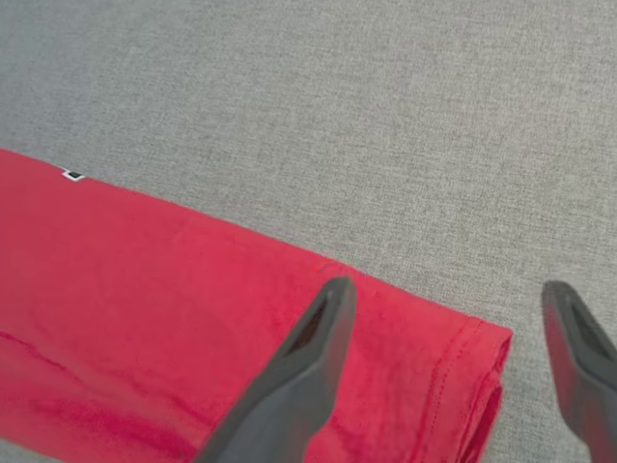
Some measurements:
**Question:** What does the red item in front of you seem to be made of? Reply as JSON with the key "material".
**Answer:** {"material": "fabric"}

**Question:** distance camera the spot at (201,30)
**Answer:** 0.31 m

**Question:** Out of the spot at (45,315) and the hem @ (449,395), which one is the farther away?
**Answer:** The spot at (45,315)

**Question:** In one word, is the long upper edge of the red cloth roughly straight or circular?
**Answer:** Straight

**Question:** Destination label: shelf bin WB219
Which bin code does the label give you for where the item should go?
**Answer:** Bin WB219

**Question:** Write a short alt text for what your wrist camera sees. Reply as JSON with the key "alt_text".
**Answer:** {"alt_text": "A folded red cloth on a grey textured surface, with two blurry gripper fingers in the foreground"}

**Question:** Give an estimate of the distance between the spot at (174,260) and the hem @ (449,395).
**Answer:** 0.14 m

**Question:** closer one? the spot at (454,361) / the spot at (174,260)
**Answer:** The spot at (454,361)

